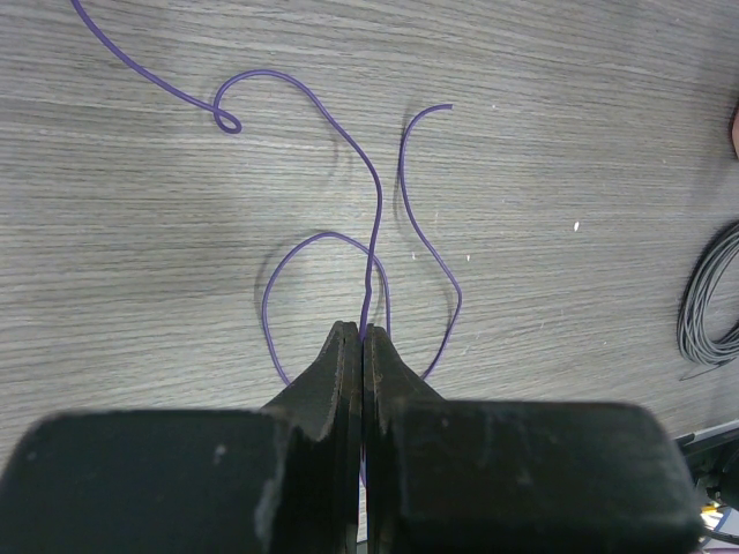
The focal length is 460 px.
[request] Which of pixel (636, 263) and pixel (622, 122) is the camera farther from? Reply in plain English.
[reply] Depth comparison of pixel (636, 263) and pixel (622, 122): the farther is pixel (636, 263).
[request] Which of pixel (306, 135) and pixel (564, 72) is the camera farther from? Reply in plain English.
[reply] Depth comparison of pixel (306, 135) and pixel (564, 72): the farther is pixel (564, 72).
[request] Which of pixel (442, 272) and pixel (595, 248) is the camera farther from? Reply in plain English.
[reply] Depth comparison of pixel (442, 272) and pixel (595, 248): the farther is pixel (595, 248).
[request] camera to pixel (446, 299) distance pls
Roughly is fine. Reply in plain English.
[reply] The depth of pixel (446, 299) is 25 centimeters.
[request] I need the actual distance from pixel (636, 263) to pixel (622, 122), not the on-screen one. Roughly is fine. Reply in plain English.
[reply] Pixel (636, 263) and pixel (622, 122) are 10 centimeters apart.
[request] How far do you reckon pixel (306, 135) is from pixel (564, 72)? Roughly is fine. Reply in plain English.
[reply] The vector from pixel (306, 135) to pixel (564, 72) has a length of 15 centimeters.
